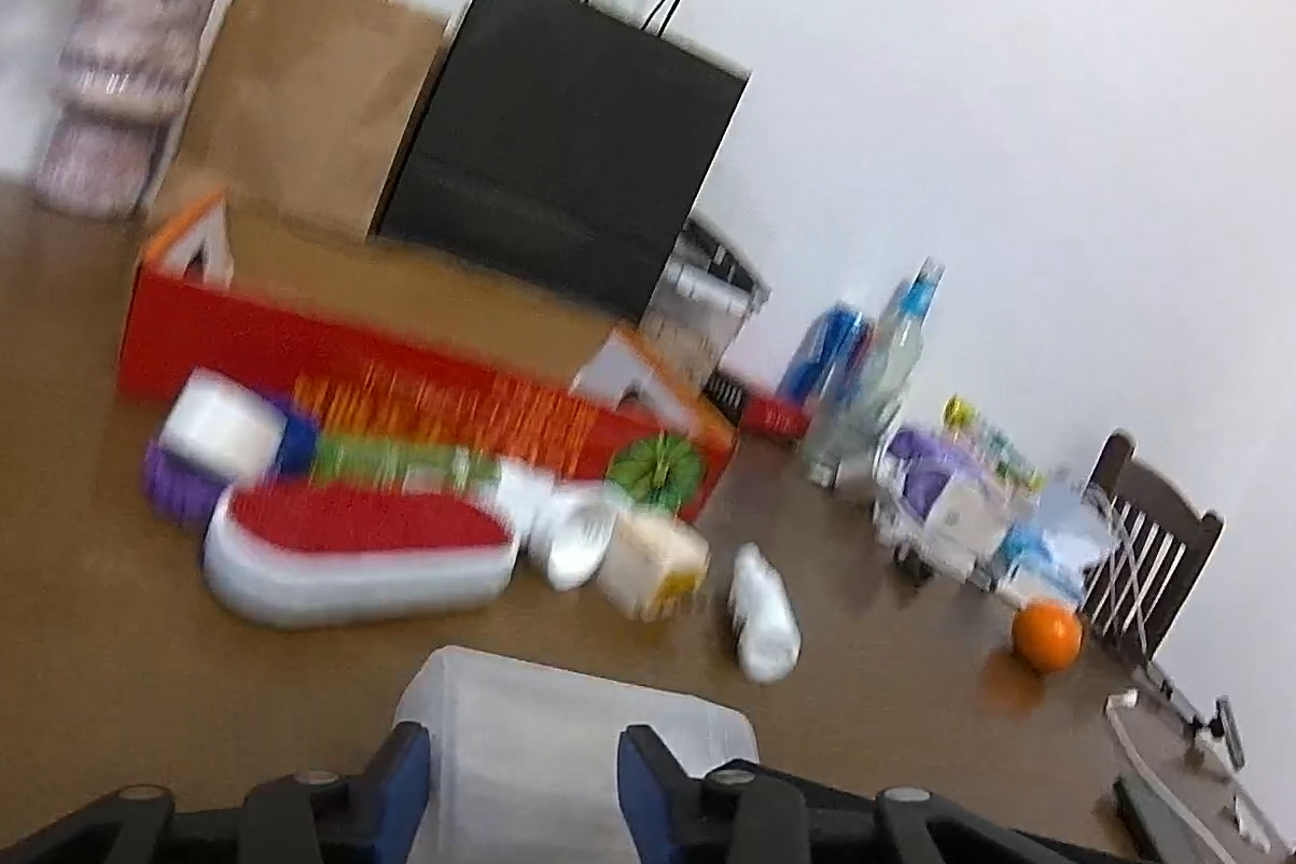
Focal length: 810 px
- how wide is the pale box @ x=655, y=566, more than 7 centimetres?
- No.
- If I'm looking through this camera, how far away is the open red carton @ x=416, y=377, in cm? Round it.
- ~38 centimetres.
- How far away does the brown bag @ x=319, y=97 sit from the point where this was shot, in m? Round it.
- ~0.63 metres.
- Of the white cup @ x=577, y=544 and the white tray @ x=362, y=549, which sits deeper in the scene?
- The white cup.
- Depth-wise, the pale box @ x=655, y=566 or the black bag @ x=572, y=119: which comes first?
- The pale box.
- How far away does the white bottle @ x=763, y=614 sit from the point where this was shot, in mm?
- ~386 millimetres.
